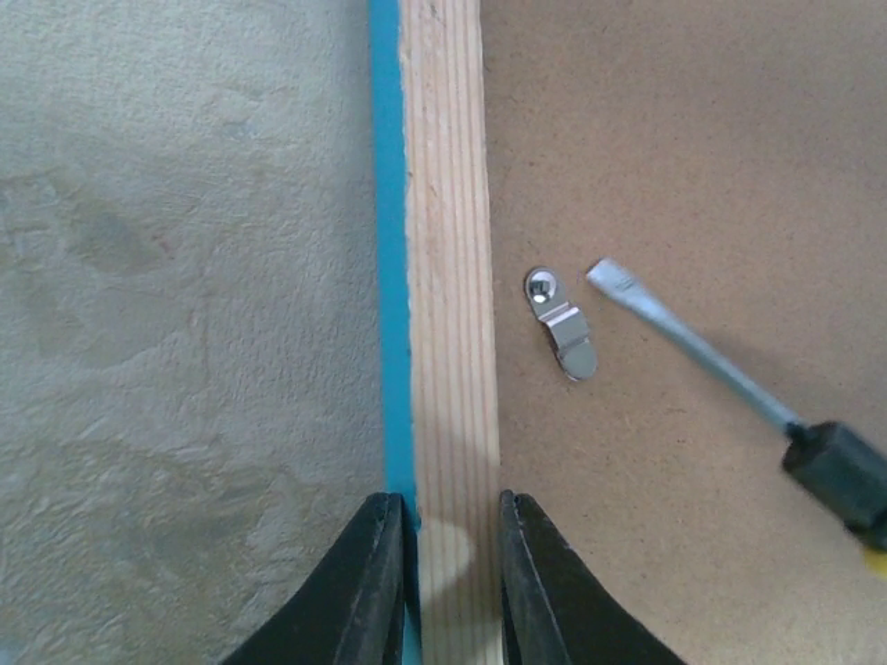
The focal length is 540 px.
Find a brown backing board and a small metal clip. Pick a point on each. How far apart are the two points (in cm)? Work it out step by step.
Brown backing board: at (695, 142), depth ≈ 11.7 cm
Small metal clip: at (564, 322), depth ≈ 10.5 cm
Gap across the image ≈ 5.0 cm
Depth gap = 11.7 - 10.5 = 1.2 cm
Total distance = √(gap across the image² + depth gap²) = √(5.0² + 1.2²) = 5.1 cm
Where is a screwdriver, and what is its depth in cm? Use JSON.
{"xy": [829, 460], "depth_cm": 8.7}
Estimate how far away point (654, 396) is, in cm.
11.4
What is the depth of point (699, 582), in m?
0.118
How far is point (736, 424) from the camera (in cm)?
12.2
